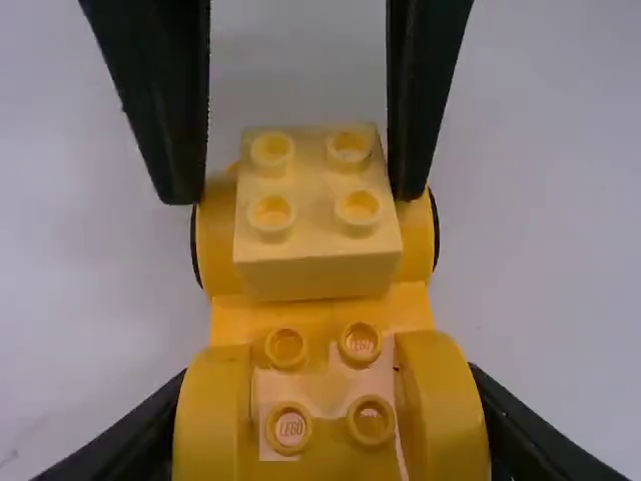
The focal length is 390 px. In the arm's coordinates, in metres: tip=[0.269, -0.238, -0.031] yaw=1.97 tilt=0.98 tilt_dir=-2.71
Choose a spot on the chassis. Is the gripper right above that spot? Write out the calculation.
Chassis: pixel (228, 319)
Going straight down, the gripper lands at: (331, 386)
Offset right in the picture ≈ -0.024 m
Offset up in the picture ≈ 0.013 m
Picture right, in the arm's axes = (cos(yaw), sin(yaw)) = (cos(1.97), sin(1.97)) = (-0.389, 0.921)
Picture up, in the arm's axes = (-sin(yaw), cos(yaw)) = (-0.921, -0.389)
Move = offset right × picture right + offset up × picture up = -0.024 × (-0.389, 0.921) + 0.013 × (-0.921, -0.389) = (-0.003, -0.027) m
Target = tip + move = (0.269, -0.238) + (-0.003, -0.027) = (0.266, -0.265) m
Distance to move = √((-0.003)² + (-0.027)²) = 0.027 m
Lined up (within 0.02 m)? 0.027 ≥ 0.02, so no
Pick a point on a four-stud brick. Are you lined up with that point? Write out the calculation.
Four-stud brick: pixel (315, 266)
Going straight down, the gripper lands at: (331, 386)
Offset right in the picture ≈ -0.002 m
Offset up in the picture ≈ 0.017 m
Picture right, in the arm's axes = (cos(yaw), sin(yaw)) = (cos(1.97), sin(1.97)) = (-0.389, 0.921)
Picture up, in the arm's axes = (-sin(yaw), cos(yaw)) = (-0.921, -0.389)
Move = offset right × picture right + offset up × picture up = -0.002 × (-0.389, 0.921) + 0.017 × (-0.921, -0.389) = (-0.015, -0.008) m
Target = tip + move = (0.269, -0.238) + (-0.015, -0.008) = (0.254, -0.246) m
Distance to move = √((-0.015)² + (-0.008)²) = 0.017 m
Lined up (within 0.02 m)? 0.017 < 0.02, so yes
